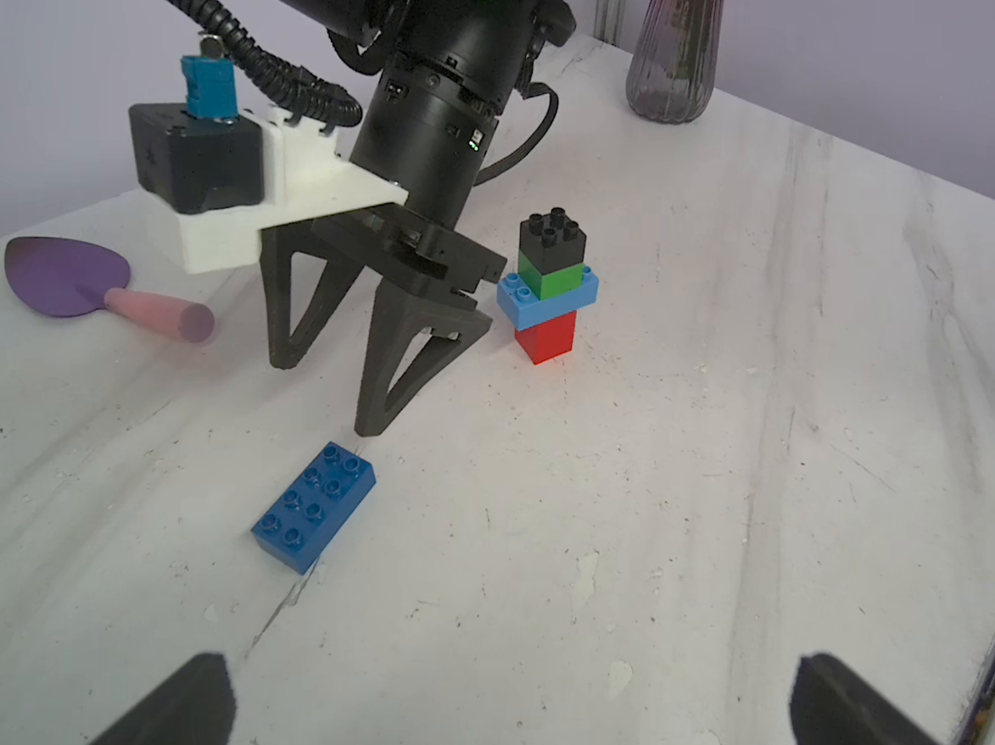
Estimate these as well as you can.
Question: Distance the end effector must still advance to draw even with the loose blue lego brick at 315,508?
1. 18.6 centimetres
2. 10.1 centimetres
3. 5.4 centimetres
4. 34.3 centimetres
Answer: 1.

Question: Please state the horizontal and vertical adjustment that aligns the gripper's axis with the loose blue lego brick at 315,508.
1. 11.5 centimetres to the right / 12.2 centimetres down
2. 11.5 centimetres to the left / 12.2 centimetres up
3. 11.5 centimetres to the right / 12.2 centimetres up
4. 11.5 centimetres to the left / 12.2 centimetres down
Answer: 4.

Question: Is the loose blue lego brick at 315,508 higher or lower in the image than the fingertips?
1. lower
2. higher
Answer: 2.

